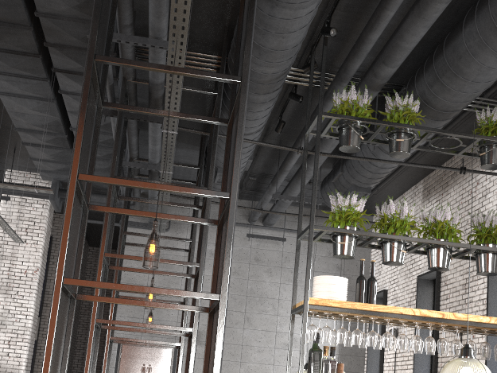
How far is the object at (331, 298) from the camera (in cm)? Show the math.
Edges: (311, 297), (347, 299)
Actual span: about 34.2 cm
Span in the image = sqrt((347 - 311)^2 + (299 - 297)^2) = 36 px
Focal length: about 710 px
Distance = focal length * actual span / span in the image = 710 * 34.2 / 36 = 674.5 cm
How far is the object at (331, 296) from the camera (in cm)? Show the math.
Edges: (313, 295), (347, 297)
Actual span: about 32.4 cm
Span in the image = sqrt((347 - 313)^2 + (297 - 295)^2) = 34 px
Distance = focal length * actual span / span in the image = 710 * 32.4 / 34 = 676.6 cm
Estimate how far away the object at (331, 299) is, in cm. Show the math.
Edges: (319, 299), (346, 300)
Actual span: about 25.8 cm
Span in the image = sqrt((346 - 319)^2 + (300 - 299)^2) = 27 px
Distance = focal length * actual span / span in the image = 710 * 25.8 / 27 = 678.4 cm
